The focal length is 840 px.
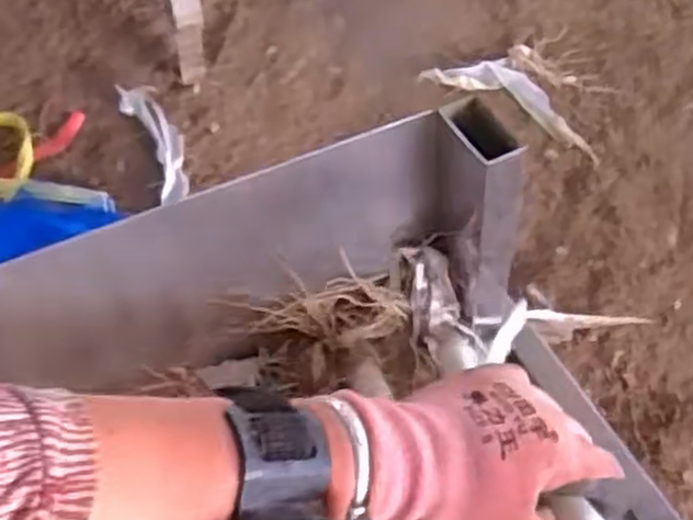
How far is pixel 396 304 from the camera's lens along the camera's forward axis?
429 mm

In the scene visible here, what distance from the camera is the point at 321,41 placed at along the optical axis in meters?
0.91

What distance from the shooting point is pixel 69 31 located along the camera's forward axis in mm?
952

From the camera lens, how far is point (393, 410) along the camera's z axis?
35.3 cm

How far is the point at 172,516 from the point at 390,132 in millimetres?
181

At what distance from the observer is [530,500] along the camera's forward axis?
0.34m

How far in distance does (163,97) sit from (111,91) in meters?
0.05

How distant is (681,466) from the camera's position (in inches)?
23.96

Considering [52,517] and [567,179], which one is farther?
[567,179]

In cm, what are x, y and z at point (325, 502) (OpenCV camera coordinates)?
(-0.8, 9.2, 31.9)

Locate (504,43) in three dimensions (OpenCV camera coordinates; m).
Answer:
(0.176, -0.239, 0.918)

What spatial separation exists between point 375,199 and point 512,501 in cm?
20.0

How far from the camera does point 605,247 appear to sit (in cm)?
73.2

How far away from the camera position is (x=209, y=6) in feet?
3.22

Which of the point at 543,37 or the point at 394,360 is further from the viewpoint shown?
the point at 543,37

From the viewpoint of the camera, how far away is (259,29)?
93.3 cm

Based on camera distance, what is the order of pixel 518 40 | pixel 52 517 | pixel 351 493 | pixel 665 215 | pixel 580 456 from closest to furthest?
pixel 52 517
pixel 351 493
pixel 580 456
pixel 665 215
pixel 518 40

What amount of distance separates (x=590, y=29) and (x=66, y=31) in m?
0.58

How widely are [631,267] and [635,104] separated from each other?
0.22 m

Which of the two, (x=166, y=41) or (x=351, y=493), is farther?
(x=166, y=41)

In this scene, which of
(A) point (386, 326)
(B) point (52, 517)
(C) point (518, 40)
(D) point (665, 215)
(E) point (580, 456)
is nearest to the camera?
(B) point (52, 517)

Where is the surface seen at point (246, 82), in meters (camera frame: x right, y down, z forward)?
(-0.102, -0.183, 0.890)

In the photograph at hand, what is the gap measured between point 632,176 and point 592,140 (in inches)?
2.34
